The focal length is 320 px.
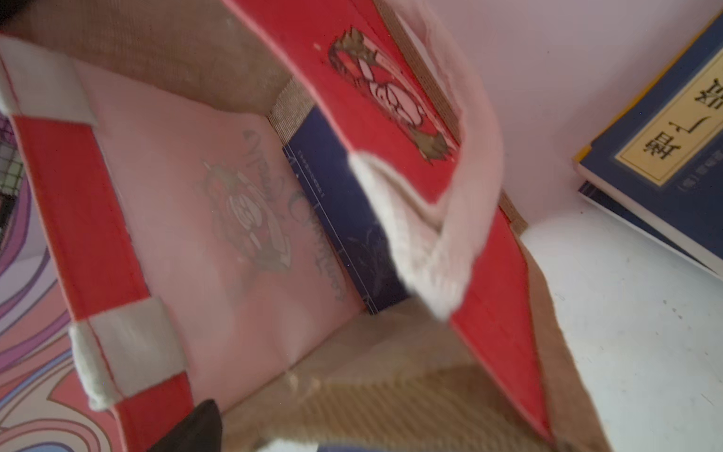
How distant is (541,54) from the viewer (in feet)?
1.03

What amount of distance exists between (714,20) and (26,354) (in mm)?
825

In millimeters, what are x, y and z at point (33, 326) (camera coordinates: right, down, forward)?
(-483, 139, 486)

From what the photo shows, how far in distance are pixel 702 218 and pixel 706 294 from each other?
0.212 ft

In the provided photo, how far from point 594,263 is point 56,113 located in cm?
35.9

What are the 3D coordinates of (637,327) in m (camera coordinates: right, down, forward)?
(0.200, 0.069, 0.217)

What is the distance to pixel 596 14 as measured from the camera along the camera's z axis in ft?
0.96

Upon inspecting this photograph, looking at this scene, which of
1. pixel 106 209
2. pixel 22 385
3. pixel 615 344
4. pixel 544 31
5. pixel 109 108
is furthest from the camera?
pixel 22 385

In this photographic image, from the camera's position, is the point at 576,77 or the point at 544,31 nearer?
the point at 576,77

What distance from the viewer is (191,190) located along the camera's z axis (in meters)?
0.21

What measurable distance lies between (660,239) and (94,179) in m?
0.35

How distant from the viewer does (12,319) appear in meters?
0.47

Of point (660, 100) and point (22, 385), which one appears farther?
point (22, 385)

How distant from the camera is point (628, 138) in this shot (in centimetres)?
20.4

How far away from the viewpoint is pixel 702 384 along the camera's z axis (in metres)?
0.19

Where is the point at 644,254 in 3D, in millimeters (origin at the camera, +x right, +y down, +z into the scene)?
(212, 20, 225)

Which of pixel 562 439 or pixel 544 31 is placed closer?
pixel 562 439

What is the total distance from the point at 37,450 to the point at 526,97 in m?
0.81

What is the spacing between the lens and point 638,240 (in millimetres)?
229

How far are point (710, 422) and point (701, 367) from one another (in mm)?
30

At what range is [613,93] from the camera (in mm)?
266

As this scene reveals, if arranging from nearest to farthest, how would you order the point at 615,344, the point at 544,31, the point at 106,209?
the point at 106,209 < the point at 615,344 < the point at 544,31

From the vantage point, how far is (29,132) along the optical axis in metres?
0.16
